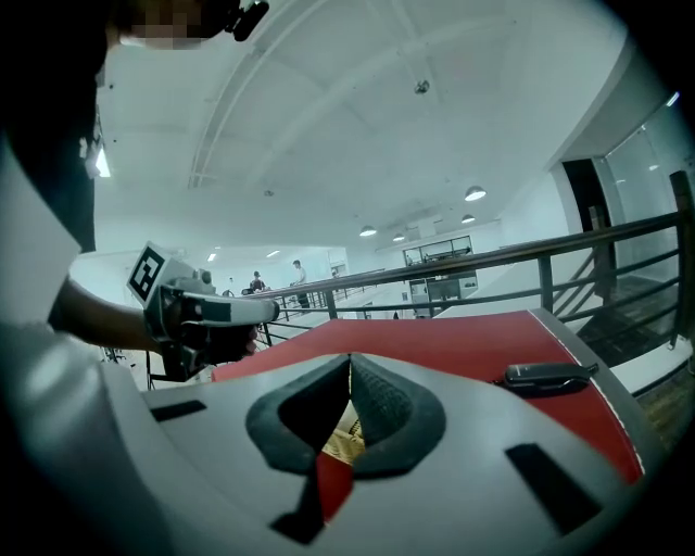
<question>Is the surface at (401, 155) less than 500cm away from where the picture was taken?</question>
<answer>Yes</answer>
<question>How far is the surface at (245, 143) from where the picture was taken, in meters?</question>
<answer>Approx. 2.264m</answer>
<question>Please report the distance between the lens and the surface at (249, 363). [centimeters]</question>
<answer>Approx. 63.8cm</answer>
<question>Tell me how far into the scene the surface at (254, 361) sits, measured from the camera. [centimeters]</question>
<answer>Approx. 65.8cm</answer>
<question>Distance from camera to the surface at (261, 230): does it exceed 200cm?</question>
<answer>Yes</answer>
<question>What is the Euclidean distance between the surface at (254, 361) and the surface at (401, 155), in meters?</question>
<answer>Approx. 4.434m</answer>
